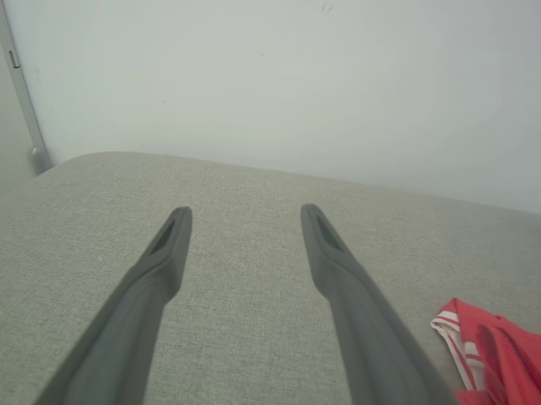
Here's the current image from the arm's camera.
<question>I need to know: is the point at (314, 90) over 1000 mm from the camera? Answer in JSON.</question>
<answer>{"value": false}</answer>
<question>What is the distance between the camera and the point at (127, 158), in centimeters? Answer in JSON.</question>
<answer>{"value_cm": 45.9}</answer>
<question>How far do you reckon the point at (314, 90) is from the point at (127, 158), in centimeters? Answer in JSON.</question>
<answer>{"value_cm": 38.2}</answer>
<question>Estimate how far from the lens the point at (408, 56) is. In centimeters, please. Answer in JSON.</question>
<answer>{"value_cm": 51.5}</answer>
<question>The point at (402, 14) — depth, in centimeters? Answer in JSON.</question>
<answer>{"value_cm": 48.1}</answer>
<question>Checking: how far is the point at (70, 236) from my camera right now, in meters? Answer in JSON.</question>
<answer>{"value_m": 0.276}</answer>
